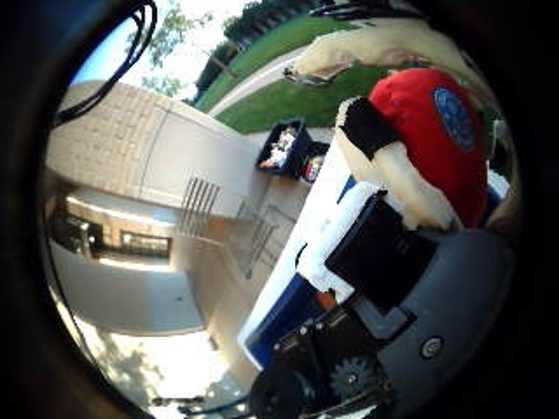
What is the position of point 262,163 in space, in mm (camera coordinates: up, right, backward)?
(387, -143, -1152)

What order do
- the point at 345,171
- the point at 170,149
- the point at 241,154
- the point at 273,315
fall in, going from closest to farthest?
the point at 273,315, the point at 345,171, the point at 170,149, the point at 241,154

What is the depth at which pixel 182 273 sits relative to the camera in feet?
10.538

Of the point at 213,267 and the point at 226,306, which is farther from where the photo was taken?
the point at 213,267

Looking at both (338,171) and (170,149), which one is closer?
(338,171)

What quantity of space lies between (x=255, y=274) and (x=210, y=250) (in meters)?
1.337

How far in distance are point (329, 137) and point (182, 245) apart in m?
4.896

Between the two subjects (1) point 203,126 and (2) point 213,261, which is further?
(2) point 213,261

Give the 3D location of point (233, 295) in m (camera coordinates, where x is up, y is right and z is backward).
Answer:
(-1.248, -0.631, -1.552)

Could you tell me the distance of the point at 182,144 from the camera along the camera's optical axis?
80.4 cm

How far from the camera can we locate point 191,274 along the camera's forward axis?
2813 millimetres

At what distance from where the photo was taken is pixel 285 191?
1.297 meters

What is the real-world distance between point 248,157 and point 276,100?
160.0 centimetres

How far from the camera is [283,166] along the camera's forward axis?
0.980 meters

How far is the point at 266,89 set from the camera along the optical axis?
91.61 inches

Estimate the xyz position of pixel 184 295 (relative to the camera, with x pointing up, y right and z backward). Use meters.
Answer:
(-2.332, -2.445, -2.500)

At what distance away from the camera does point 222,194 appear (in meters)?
1.171

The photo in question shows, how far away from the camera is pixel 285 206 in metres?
1.254

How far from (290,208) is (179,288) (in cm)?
383.6

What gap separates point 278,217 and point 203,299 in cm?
259.2

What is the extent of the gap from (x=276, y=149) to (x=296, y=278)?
117.8 centimetres

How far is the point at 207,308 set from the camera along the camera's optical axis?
6.611 ft

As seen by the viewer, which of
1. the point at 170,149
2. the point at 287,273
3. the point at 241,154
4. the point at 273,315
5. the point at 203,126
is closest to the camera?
the point at 273,315
